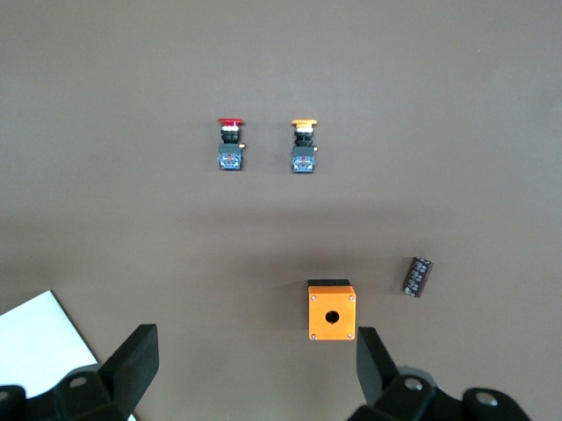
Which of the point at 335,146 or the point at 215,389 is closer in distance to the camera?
the point at 335,146

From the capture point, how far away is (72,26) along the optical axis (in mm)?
524

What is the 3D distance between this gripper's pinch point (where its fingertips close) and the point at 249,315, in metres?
0.457

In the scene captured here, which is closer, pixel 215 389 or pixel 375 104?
pixel 375 104

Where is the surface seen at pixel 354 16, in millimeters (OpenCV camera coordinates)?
(108, -297, 511)

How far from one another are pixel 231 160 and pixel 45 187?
1.076ft

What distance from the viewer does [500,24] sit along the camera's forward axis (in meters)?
0.507

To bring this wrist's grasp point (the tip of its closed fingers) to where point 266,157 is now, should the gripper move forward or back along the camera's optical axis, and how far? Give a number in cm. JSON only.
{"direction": "forward", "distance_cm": 38.8}

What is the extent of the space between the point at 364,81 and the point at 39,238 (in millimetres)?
607

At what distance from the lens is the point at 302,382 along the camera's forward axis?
0.622 meters

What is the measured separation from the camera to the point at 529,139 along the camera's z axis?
53.6cm

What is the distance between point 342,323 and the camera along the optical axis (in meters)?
0.534

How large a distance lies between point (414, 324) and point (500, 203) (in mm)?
251

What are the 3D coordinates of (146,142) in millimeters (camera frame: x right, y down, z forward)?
(-224, -113, 552)

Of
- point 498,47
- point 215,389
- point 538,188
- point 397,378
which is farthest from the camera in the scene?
point 215,389

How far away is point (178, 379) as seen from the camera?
627 millimetres

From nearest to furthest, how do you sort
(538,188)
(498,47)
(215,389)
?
(498,47) → (538,188) → (215,389)

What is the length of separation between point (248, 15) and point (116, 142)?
0.292 meters

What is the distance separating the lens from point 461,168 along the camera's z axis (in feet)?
1.794

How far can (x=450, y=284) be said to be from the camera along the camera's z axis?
582 millimetres

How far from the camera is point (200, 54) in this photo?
526 millimetres

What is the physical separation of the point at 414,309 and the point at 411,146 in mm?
280

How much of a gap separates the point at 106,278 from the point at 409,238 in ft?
1.736

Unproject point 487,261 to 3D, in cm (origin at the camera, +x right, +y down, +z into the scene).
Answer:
(34.7, 8.5, 57.3)

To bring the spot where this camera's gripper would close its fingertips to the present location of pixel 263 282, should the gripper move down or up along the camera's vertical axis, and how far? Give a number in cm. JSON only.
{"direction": "down", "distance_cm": 6.3}

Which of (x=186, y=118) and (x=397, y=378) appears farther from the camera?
(x=186, y=118)

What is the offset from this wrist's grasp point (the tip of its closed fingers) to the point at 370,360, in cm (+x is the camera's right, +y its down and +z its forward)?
(4.3, -0.4, -3.9)
